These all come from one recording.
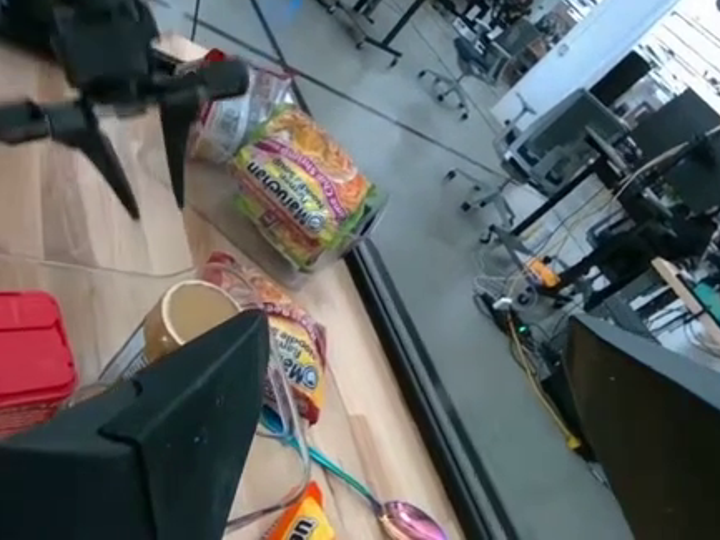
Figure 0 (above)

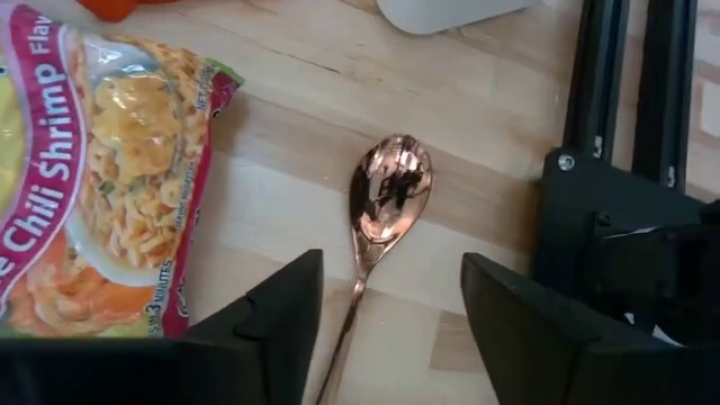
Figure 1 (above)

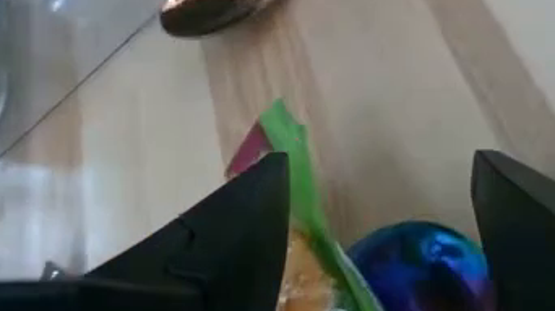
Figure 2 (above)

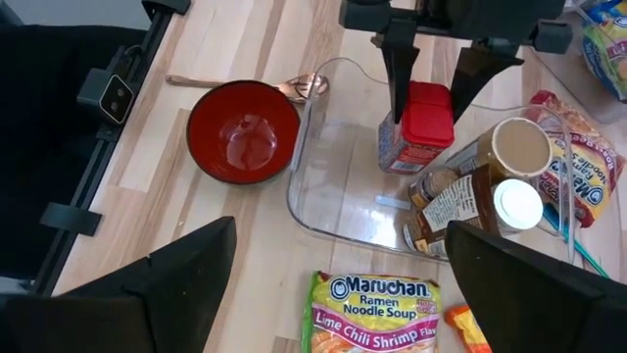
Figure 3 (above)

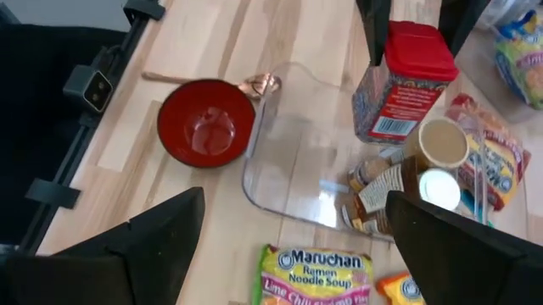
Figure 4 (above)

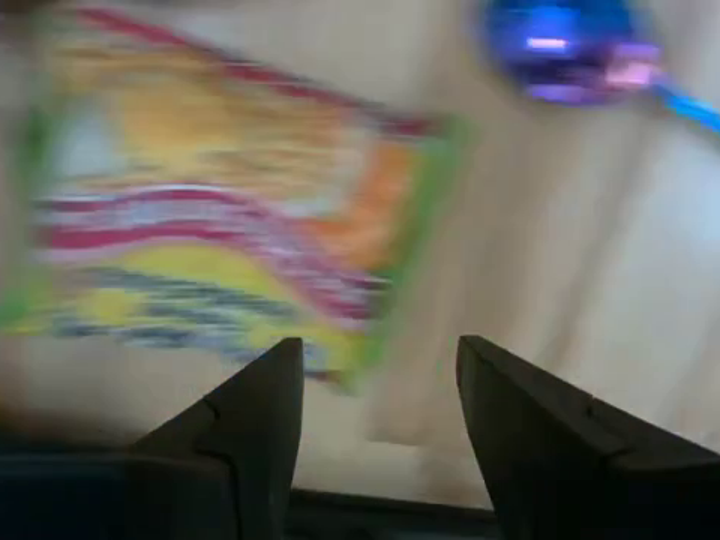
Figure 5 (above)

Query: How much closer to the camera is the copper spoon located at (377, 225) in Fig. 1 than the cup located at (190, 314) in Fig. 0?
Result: 5.6 inches
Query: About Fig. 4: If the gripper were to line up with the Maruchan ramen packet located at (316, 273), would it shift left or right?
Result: right
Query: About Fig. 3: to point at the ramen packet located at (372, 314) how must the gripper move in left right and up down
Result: 1.8 inches to the right and 6.9 inches down
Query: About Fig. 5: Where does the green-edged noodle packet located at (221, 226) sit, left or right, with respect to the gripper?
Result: left
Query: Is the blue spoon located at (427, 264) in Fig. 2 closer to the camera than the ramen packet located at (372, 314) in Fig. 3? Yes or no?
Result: yes
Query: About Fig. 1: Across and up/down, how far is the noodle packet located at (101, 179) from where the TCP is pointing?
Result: 4.2 inches to the left and 0.7 inches up
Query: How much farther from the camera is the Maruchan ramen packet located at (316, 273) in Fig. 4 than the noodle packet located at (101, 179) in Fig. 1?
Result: 6.9 inches
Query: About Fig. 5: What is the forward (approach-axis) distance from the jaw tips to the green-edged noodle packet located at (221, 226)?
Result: 1.8 inches
